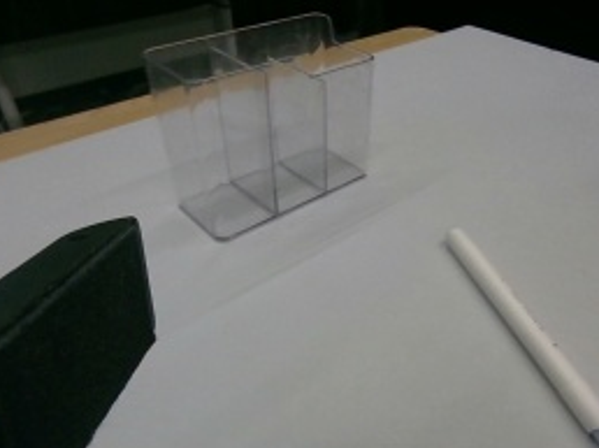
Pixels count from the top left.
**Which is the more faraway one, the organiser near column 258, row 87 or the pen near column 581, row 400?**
organiser

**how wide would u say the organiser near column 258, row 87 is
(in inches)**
5.2

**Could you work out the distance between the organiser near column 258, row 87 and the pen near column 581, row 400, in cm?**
22.1

